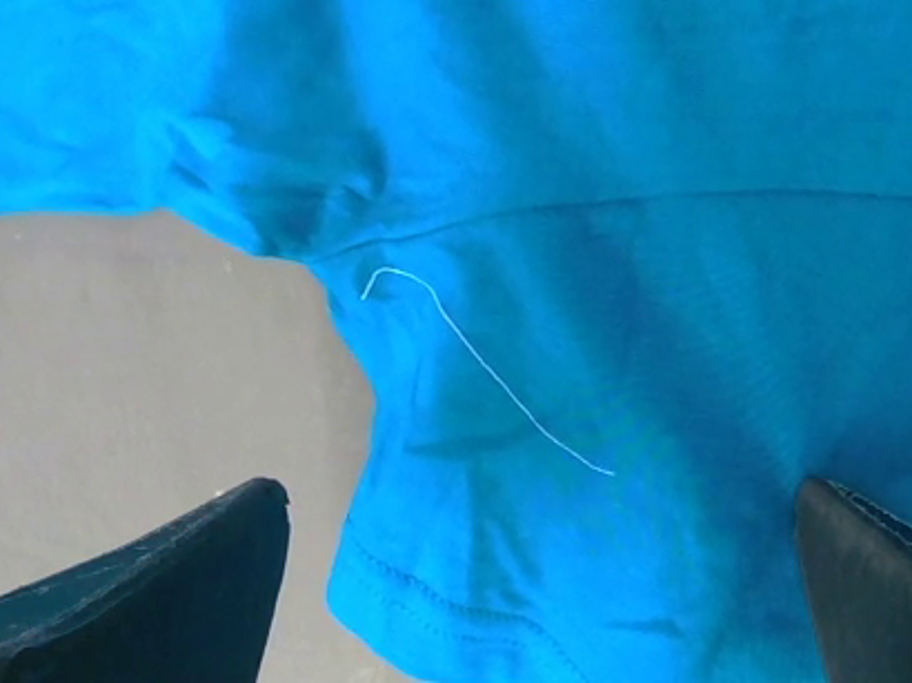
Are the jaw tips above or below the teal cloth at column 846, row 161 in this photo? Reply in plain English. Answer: In the photo, the jaw tips are below the teal cloth at column 846, row 161.
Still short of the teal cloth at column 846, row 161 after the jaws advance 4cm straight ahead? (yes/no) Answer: no
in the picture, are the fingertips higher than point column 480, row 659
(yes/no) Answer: Yes.
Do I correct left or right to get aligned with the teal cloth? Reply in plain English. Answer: Measured against the claw, the teal cloth lies right.
